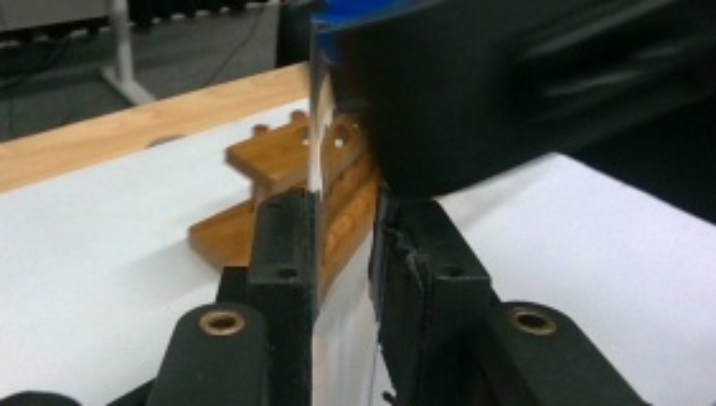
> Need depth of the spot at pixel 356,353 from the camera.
It's about 8.9 centimetres away.
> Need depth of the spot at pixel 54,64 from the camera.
It's about 185.8 centimetres away.
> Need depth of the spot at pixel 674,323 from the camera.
It's about 34.5 centimetres away.
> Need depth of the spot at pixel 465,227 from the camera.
It's about 38.7 centimetres away.
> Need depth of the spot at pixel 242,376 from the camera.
It's about 5.9 centimetres away.
